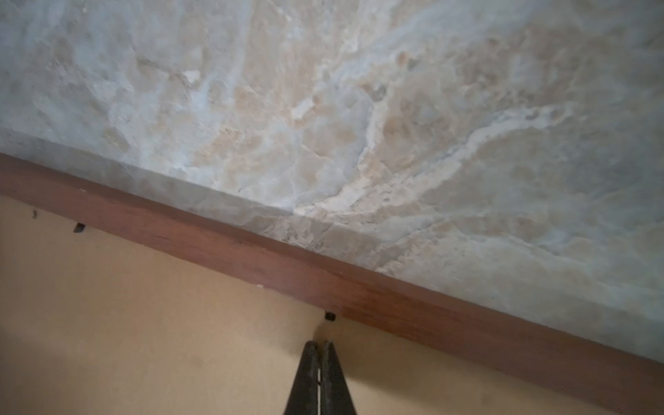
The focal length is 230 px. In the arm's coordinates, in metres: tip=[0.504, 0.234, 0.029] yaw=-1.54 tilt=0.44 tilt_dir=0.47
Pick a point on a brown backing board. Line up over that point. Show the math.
Brown backing board: pixel (586, 363)
Where the gripper would land: (321, 347)
Gap right in the picture ~ 0.087 m
Gap up in the picture ~ 0.010 m (as if seen from straight overhead; perspective puts the point's pixel below the landing spot)
Picture right, in the arm's axes = (cos(yaw), sin(yaw)) = (cos(-1.54), sin(-1.54)) = (0.031, -1.000)
Picture up, in the arm's axes = (-sin(yaw), cos(yaw)) = (1.000, 0.031)
Move = gap right * picture right + gap up * picture up = 0.087 * (0.031, -1.000) + 0.010 * (1.000, 0.031) = (0.013, -0.087) m
Goal = tip + move = (0.504, 0.234) + (0.013, -0.087) = (0.517, 0.147) m
Distance to move = sqrt(0.013**2 + (-0.087)**2) = 0.088 m
Lined up before moving (within 0.02 m)? 0.088 >= 0.02, so no
